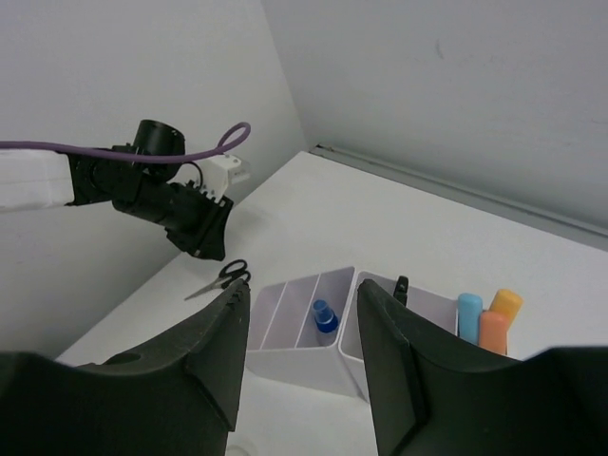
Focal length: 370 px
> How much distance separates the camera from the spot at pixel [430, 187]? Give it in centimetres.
roughly 65.5 cm
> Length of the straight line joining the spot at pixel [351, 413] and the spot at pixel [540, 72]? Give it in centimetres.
roughly 47.2 cm
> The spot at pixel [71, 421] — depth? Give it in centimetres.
roughly 4.2 cm
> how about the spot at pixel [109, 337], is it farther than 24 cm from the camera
yep
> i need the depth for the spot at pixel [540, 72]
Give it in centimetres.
roughly 46.1 cm
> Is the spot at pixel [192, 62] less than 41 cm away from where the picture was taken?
nope
